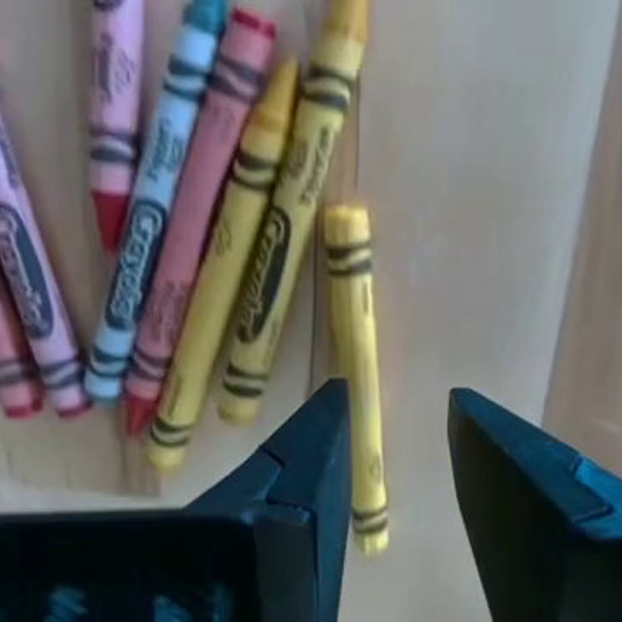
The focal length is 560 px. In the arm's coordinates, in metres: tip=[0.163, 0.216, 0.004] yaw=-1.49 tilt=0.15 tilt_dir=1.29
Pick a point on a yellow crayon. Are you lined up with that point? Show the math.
Yellow crayon: pixel (337, 54)
Going straight down, the gripper lands at: (417, 370)
Error right in the picture ≈ -0.016 m
Error up in the picture ≈ 0.063 m
Picture right, in the arm's axes = (cos(yaw), sin(yaw)) = (cos(-1.49), sin(-1.49)) = (0.081, -0.997)
Picture up, in the arm's axes = (-sin(yaw), cos(yaw)) = (0.997, 0.081)
Move = error right × picture right + error up × picture up = -0.016 × (0.081, -0.997) + 0.063 × (0.997, 0.081) = (0.062, 0.021) m
New position = tip + move = (0.163, 0.216) + (0.062, 0.021) = (0.225, 0.237) m
Length of the move = √(0.062² + 0.021²) = 0.065 m
Lined up (within 0.02 m)? 0.065 ≥ 0.02, so no
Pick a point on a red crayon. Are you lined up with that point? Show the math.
Red crayon: pixel (237, 78)
Going straight down, the gripper lands at: (417, 370)
Error right in the picture ≈ -0.034 m
Error up in the picture ≈ 0.060 m
Picture right, in the arm's axes = (cos(yaw), sin(yaw)) = (cos(-1.49), sin(-1.49)) = (0.081, -0.997)
Picture up, in the arm's axes = (-sin(yaw), cos(yaw)) = (0.997, 0.081)
Move = error right × picture right + error up × picture up = -0.034 × (0.081, -0.997) + 0.060 × (0.997, 0.081) = (0.057, 0.039) m
New position = tip + move = (0.163, 0.216) + (0.057, 0.039) = (0.220, 0.255) m
Length of the move = √(0.057² + 0.039²) = 0.069 m
Lined up (within 0.02 m)? 0.069 ≥ 0.02, so no
